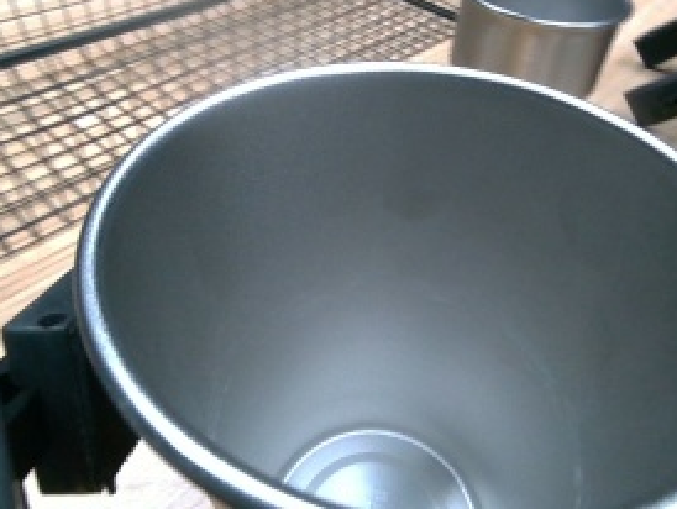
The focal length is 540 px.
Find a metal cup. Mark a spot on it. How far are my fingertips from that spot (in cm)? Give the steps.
Where the fingertips would meet: pixel (399, 248), depth ≈ 11.4 cm
Metal cup: pixel (505, 33), depth ≈ 22.4 cm
Ahead = object depth - fingertip depth = 22.4 - 11.4 = 11.0 cm
Right of the fingertips ≈ 5.4 cm
Down from the fingertips ≈ -8.3 cm
Total distance = √(ahead² + right² + down²) = √(11.0² + 5.4² + (-8.3)²) = 14.8 cm
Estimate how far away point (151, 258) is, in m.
0.07
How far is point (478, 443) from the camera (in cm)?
12.9
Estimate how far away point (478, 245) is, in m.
0.11
